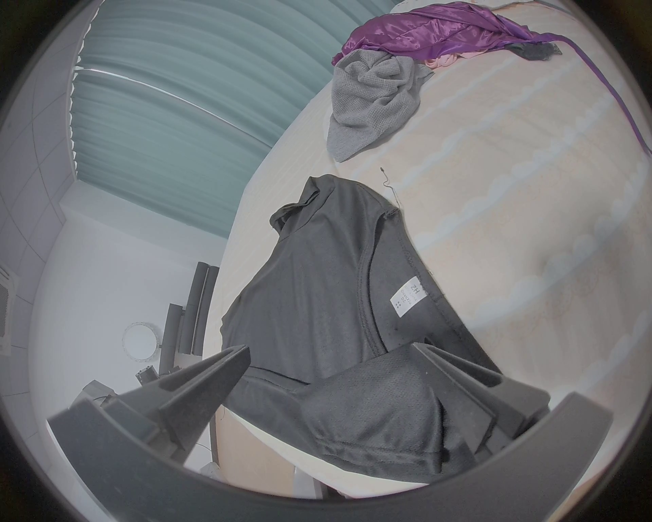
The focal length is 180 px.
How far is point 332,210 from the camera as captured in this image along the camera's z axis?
244 millimetres

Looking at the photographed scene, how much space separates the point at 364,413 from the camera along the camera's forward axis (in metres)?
0.124

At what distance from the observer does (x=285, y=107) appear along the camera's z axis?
1.070 metres

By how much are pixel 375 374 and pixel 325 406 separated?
0.076 metres

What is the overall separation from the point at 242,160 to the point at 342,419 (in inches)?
74.51

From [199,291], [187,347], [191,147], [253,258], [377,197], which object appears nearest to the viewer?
[377,197]

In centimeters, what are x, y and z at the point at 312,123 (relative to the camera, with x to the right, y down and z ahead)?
(-5.0, -51.7, 55.7)

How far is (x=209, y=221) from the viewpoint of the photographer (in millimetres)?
2121

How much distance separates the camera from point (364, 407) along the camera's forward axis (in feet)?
0.414

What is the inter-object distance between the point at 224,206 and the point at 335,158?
212.8 cm

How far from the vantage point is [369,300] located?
0.166m

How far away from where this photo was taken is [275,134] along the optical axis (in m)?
1.254

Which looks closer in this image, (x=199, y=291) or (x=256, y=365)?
(x=256, y=365)

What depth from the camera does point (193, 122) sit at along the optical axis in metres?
1.019

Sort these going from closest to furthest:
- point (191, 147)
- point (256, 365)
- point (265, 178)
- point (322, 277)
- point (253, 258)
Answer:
point (322, 277) < point (256, 365) < point (253, 258) < point (265, 178) < point (191, 147)

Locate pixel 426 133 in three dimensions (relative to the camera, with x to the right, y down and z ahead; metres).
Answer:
(0.124, -0.156, 0.169)

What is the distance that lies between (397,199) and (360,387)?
0.631 feet

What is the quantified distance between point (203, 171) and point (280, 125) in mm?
950

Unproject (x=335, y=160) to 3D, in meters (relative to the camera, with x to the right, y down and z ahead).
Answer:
(0.018, -0.186, 0.301)

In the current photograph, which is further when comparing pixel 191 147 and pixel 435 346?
pixel 191 147

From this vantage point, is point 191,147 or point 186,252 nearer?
point 191,147

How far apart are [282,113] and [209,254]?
2.033m

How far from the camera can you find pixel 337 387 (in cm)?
15.4
